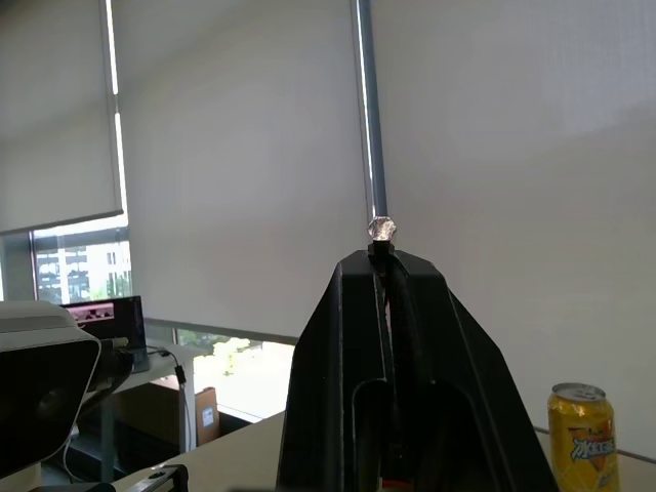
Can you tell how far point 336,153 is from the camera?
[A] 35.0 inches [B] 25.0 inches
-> [A] 35.0 inches
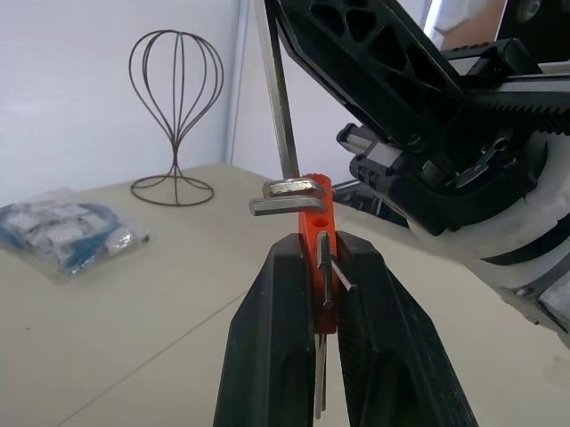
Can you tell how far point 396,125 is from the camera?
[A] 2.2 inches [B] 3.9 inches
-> [B] 3.9 inches
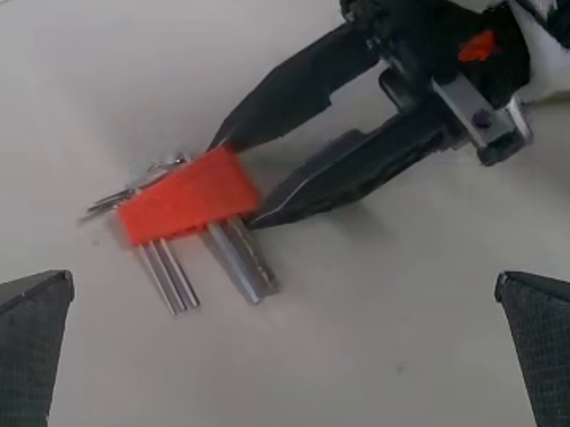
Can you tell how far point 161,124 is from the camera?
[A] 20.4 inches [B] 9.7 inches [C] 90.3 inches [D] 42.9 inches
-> [B] 9.7 inches
